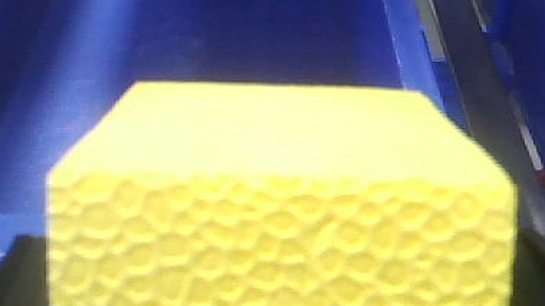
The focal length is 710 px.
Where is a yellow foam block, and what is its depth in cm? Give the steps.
Position in the image: (284, 270)
Edge pixels: (48, 269), (512, 269)
Span in the image = 512 − 48 = 464 px
Physical span ≈ 5.3 cm
Distance from the camera = focal length × physical span / span in the image = 710 × 5.3 / 464 = 8.1 cm
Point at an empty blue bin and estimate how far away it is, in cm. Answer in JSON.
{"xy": [177, 42], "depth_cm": 67.4}
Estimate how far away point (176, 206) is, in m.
0.076
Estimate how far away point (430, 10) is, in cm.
70.5
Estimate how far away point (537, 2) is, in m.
0.531
